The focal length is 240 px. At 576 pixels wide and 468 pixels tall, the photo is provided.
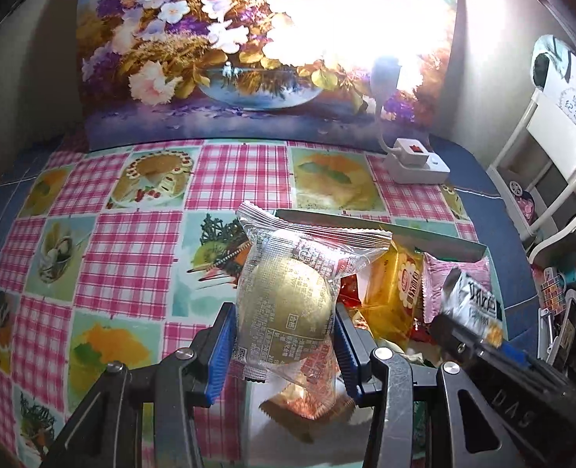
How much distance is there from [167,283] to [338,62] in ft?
1.12

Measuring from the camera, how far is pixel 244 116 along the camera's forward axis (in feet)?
1.02

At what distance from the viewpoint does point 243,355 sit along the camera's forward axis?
10.2cm

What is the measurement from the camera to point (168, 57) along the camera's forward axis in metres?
0.23

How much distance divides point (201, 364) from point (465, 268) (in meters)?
0.23

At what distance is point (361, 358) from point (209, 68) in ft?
1.15

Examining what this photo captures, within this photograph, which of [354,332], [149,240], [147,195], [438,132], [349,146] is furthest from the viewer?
[438,132]

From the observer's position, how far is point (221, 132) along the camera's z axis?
323 millimetres

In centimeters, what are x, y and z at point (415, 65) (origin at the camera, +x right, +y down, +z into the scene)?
(19.0, -25.3, 25.3)

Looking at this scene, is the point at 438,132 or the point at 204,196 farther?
the point at 438,132

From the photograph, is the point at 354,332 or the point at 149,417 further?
the point at 149,417

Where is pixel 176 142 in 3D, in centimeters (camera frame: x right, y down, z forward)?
(-16.9, -14.2, 32.0)

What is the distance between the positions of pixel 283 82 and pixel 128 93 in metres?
0.23

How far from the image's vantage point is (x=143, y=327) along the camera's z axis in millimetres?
178

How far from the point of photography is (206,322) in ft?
0.63

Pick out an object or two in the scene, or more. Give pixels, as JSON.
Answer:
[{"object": "clear-wrapped cake", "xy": [286, 303]}]

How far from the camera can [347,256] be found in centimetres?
12.0

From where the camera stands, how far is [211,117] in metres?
0.31
